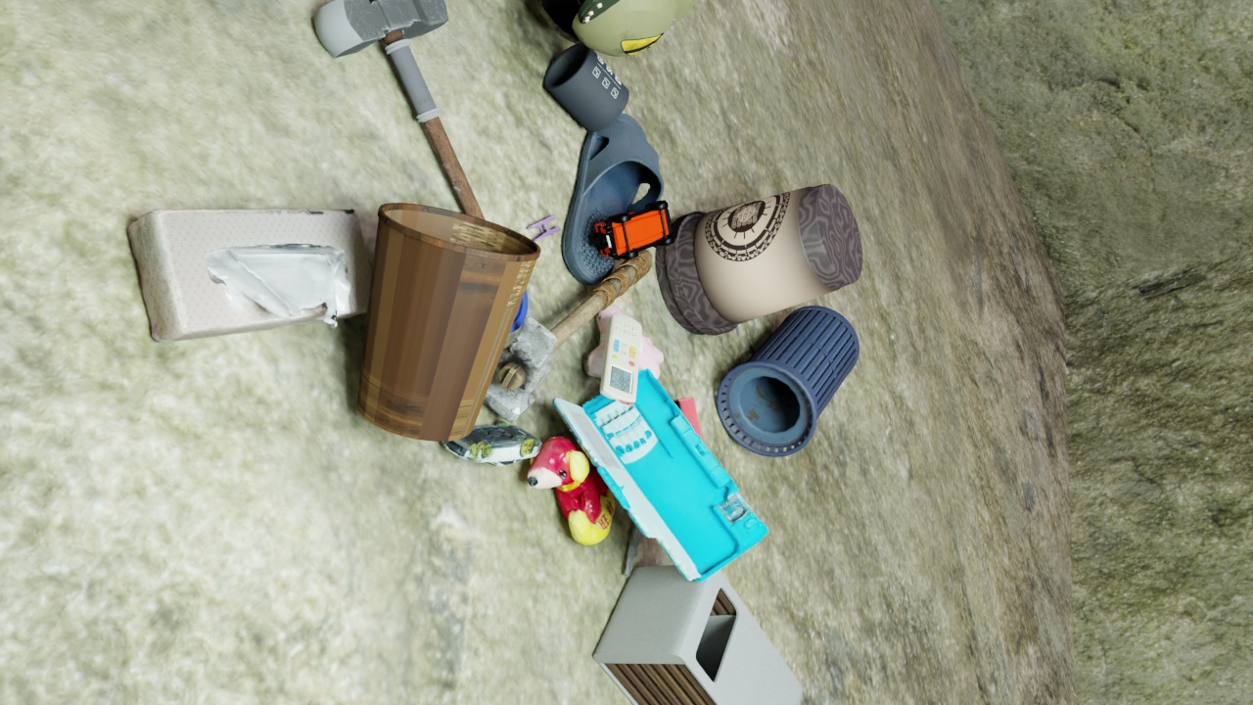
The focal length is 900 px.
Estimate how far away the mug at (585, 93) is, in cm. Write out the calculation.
Endpoints: (554, 55), (617, 118)
Actual span ~ 10.7 cm
Span in the image = sqrt((617 - 554)**2 + (118 - 55)**2) = 89 px
Depth = focal length * actual span / span in the image = 900 * 10.7 / 89 = 108.2 cm
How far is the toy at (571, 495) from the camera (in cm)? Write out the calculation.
Endpoints: (540, 446), (609, 531)
Actual span ~ 11.5 cm
Span in the image = sqrt((609 - 540)**2 + (531 - 446)**2) = 109 px
Depth = focal length * actual span / span in the image = 900 * 11.5 / 109 = 95.0 cm
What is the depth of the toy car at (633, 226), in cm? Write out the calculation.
Endpoints: (598, 246), (671, 221)
Actual span ~ 8.8 cm
Span in the image = sqrt((671 - 598)**2 + (246 - 221)**2) = 77 px
Depth = focal length * actual span / span in the image = 900 * 8.8 / 77 = 102.9 cm
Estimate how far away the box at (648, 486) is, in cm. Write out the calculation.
Endpoints: (599, 395), (722, 568)
Actual span ~ 22.3 cm
Span in the image = sqrt((722 - 599)**2 + (568 - 395)**2) = 212 px
Depth = focal length * actual span / span in the image = 900 * 22.3 / 212 = 94.7 cm
